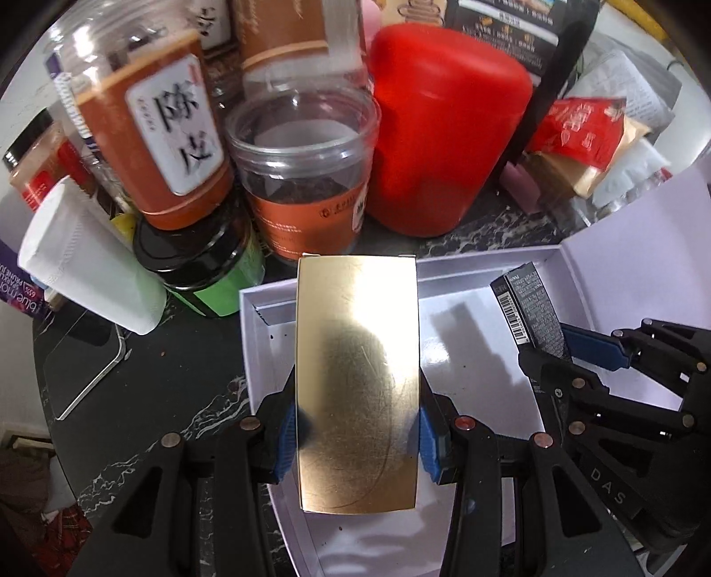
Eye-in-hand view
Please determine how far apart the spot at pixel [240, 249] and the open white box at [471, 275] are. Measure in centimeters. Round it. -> 14 cm
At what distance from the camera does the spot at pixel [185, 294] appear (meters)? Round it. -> 0.14 m
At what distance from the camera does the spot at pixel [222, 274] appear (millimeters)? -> 140 mm
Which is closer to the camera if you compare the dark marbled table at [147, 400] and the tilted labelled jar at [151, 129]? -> The tilted labelled jar
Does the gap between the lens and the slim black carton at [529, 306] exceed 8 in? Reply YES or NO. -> NO
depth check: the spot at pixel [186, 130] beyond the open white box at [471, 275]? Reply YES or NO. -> NO
